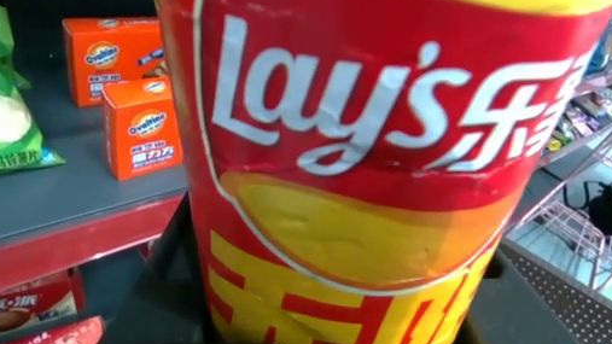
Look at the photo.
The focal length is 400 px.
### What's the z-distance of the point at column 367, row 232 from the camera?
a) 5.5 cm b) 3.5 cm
a

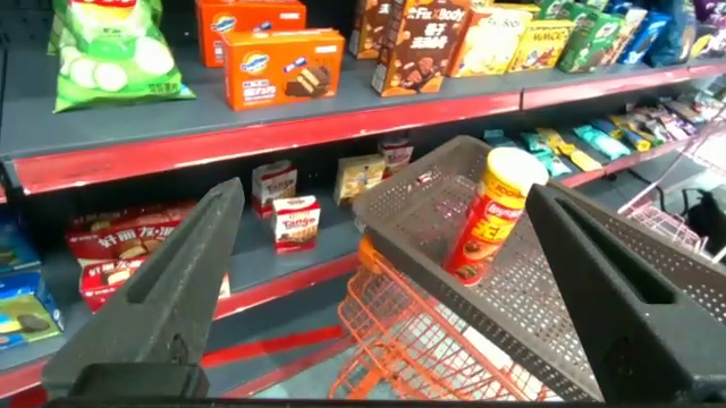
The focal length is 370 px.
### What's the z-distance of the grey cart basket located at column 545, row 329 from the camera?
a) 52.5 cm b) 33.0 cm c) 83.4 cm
a

